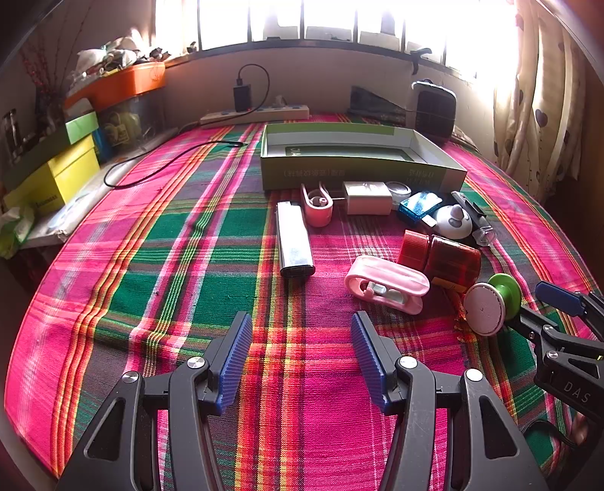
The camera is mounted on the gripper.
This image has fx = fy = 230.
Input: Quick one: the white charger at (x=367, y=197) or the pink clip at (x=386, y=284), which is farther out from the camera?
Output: white charger
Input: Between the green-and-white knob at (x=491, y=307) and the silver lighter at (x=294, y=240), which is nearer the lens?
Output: green-and-white knob
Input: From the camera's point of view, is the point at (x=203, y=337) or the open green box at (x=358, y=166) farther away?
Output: open green box at (x=358, y=166)
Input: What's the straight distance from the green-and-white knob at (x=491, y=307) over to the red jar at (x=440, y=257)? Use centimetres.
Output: 4.6
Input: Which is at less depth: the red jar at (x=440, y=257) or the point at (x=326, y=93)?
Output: red jar at (x=440, y=257)
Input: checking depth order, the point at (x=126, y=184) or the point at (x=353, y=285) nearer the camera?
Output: point at (x=353, y=285)
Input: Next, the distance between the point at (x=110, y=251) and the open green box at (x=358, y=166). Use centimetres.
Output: 25.3
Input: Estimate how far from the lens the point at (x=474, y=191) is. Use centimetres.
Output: 25.5
